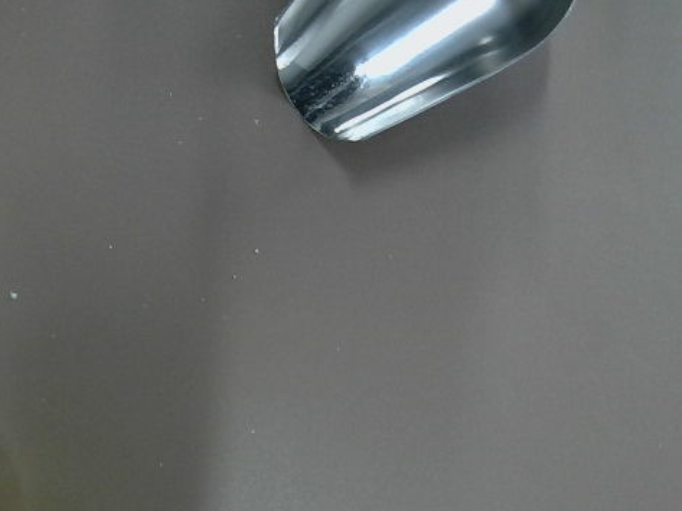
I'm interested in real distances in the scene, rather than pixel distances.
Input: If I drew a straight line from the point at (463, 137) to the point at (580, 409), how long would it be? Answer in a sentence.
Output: From the point at (463, 137) to the point at (580, 409) it is 5.7 in.
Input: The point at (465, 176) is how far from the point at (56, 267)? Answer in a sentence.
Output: The distance of the point at (56, 267) from the point at (465, 176) is about 8.1 in.
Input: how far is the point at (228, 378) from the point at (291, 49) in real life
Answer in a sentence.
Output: From the point at (291, 49) to the point at (228, 378) it is 6.3 in.
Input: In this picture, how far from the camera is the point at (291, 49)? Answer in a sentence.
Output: From the viewpoint of this photo, the point at (291, 49) is 12.4 in away.
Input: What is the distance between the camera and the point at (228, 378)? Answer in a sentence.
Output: The distance from the camera to the point at (228, 378) comes out to 12.8 in.
